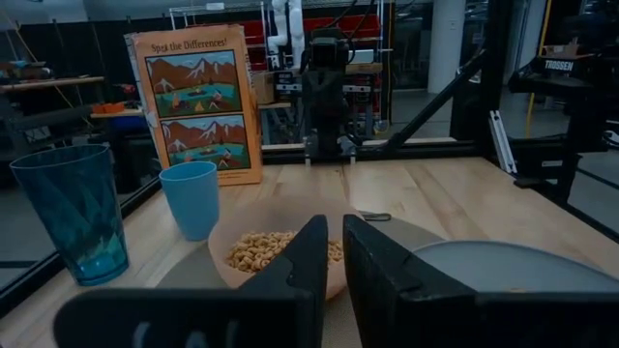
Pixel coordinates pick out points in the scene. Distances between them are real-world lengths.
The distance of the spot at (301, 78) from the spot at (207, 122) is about 21.1 cm.
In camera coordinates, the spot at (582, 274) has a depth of 33.1 cm.
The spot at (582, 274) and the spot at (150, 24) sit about 535.0 cm from each other.
